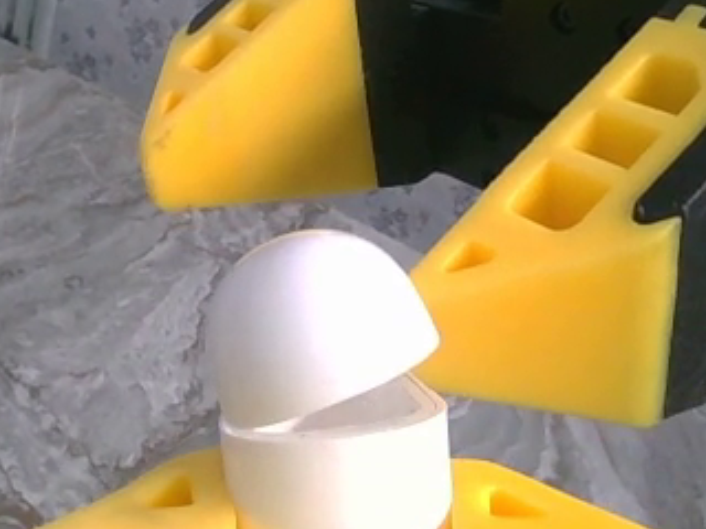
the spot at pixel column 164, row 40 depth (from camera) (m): 0.810
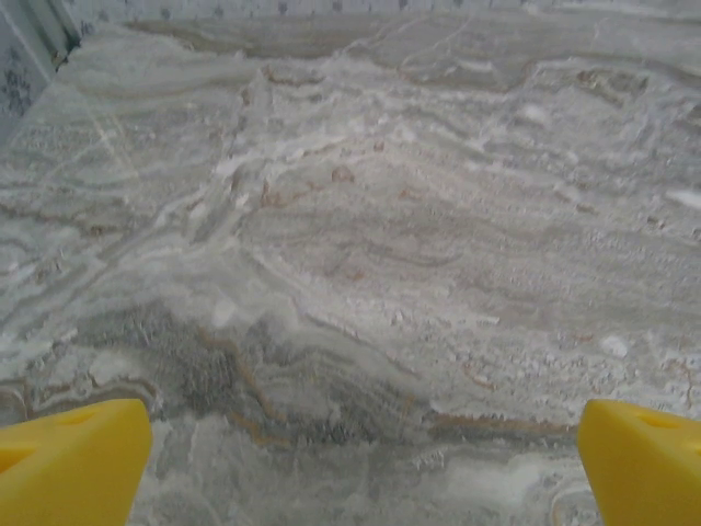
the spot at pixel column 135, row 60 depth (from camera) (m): 0.358
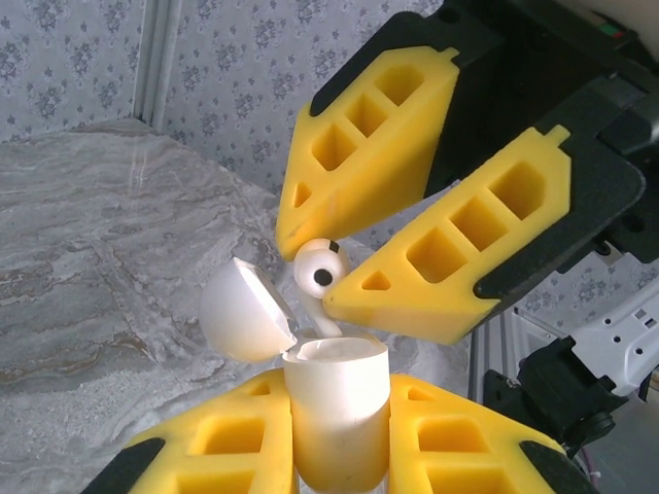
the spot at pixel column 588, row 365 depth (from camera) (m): 0.375
